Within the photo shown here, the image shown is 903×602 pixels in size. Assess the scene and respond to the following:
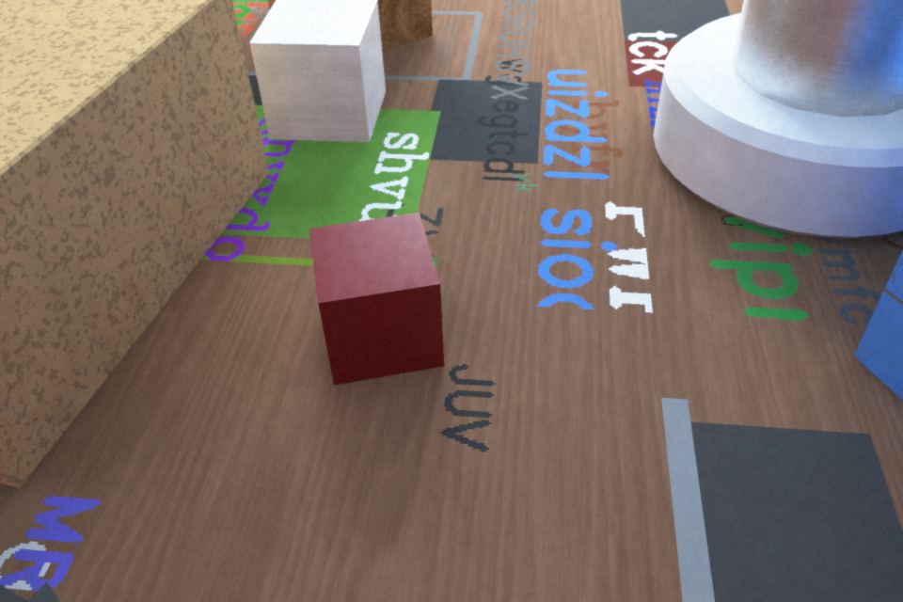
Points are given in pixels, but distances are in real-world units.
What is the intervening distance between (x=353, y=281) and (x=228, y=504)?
6.5 centimetres

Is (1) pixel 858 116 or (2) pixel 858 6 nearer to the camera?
(2) pixel 858 6

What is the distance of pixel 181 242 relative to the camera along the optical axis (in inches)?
10.16

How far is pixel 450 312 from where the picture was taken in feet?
0.821

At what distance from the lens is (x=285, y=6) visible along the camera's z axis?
32.3cm

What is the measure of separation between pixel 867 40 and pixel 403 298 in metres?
0.162

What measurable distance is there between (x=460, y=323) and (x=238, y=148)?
0.343 ft

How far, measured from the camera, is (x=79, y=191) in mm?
208

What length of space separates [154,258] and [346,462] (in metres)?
0.091

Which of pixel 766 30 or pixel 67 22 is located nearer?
pixel 67 22

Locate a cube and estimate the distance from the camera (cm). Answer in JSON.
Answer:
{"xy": [320, 70], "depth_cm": 30.4}

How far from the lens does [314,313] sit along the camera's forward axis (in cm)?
25.2

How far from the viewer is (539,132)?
1.070 ft

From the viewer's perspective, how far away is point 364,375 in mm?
230

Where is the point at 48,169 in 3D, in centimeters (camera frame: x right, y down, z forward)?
(-9.8, -3.2, 19.7)

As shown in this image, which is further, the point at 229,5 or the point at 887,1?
the point at 229,5

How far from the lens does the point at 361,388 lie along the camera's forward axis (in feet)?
0.750

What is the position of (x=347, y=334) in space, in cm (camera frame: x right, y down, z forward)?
(-2.8, 0.9, 21.7)
